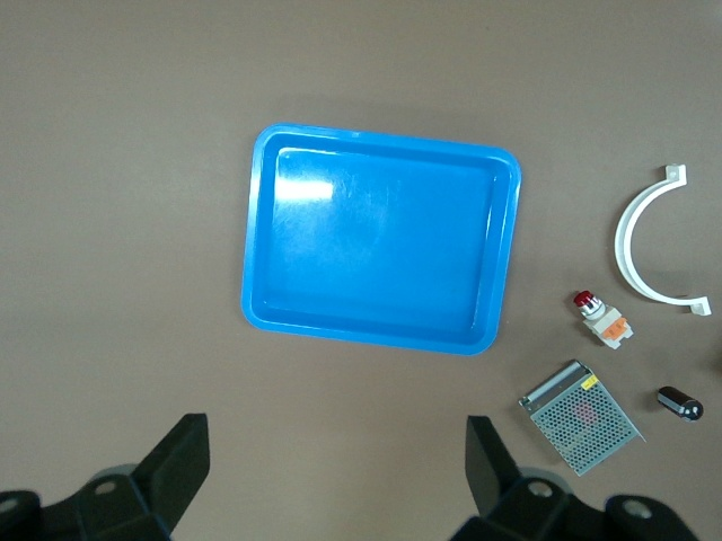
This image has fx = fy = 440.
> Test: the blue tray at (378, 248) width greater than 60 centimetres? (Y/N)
N
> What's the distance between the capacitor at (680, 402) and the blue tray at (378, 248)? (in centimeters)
~43.7 centimetres
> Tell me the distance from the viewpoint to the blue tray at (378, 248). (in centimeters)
~58.3 centimetres
